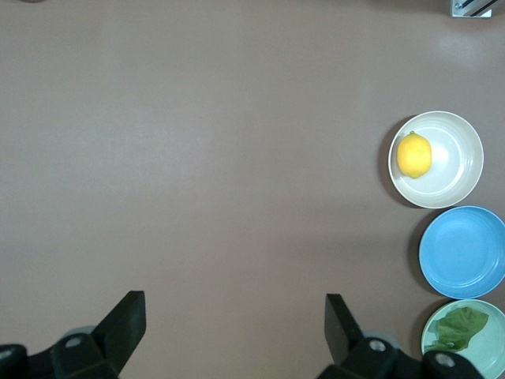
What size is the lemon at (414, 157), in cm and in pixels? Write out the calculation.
True size ≈ 9.0 cm
Edge pixels: (414, 132), (414, 178)
Size in pixels = 178 - 132 = 46 px
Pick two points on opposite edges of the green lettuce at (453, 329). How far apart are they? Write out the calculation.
True size ≈ 7.5 cm
Edge pixels: (441, 319), (469, 342)
Size in pixels = √((469 - 441)² + (342 - 319)²) = 36 px
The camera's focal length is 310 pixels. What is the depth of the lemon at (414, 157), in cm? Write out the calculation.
Depth = focal length × true size / size in pixels = 310 × 9.0 / 46 = 60.7 cm
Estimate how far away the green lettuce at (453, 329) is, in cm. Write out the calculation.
Depth = focal length × true size / size in pixels = 310 × 7.5 / 36 = 64.6 cm
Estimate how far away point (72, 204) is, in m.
0.625
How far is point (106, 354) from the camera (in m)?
0.112
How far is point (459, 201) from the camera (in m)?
0.647
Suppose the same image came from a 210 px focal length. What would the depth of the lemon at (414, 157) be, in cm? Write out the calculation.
Depth = focal length × true size / size in pixels = 210 × 9.0 / 46 = 41.1 cm
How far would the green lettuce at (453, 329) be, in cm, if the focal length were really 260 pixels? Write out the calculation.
Depth = focal length × true size / size in pixels = 260 × 7.5 / 36 = 54.2 cm
